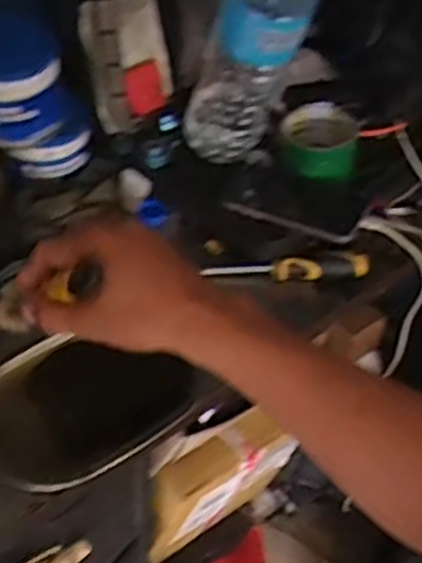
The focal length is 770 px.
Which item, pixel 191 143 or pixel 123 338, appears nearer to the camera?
pixel 123 338

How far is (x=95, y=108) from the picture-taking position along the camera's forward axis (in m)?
0.891

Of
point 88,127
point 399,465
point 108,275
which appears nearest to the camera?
point 399,465

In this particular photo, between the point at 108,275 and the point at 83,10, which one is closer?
the point at 108,275

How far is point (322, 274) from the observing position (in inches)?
33.08

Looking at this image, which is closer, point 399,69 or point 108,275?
point 108,275

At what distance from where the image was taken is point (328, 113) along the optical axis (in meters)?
0.877

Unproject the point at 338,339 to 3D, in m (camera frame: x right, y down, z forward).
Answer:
(0.207, 0.094, 1.235)

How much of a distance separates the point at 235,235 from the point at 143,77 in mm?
243

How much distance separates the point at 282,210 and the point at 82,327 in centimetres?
45.5

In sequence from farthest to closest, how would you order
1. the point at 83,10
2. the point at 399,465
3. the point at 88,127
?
1. the point at 88,127
2. the point at 83,10
3. the point at 399,465

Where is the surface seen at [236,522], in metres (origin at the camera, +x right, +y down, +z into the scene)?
(0.048, 0.446, 1.402)

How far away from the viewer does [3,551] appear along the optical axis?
0.732m

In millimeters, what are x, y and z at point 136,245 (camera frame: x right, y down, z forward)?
(-47, -23, 492)

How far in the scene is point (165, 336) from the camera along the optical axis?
0.487 m

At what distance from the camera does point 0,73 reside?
0.810 m

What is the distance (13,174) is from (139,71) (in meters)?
0.206

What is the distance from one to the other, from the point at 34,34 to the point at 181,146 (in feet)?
0.673

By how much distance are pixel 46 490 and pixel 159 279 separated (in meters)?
0.269

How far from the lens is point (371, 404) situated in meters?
0.448

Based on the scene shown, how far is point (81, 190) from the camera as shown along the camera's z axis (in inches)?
34.75

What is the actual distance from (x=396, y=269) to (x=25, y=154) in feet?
1.427

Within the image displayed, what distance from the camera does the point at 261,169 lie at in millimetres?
907
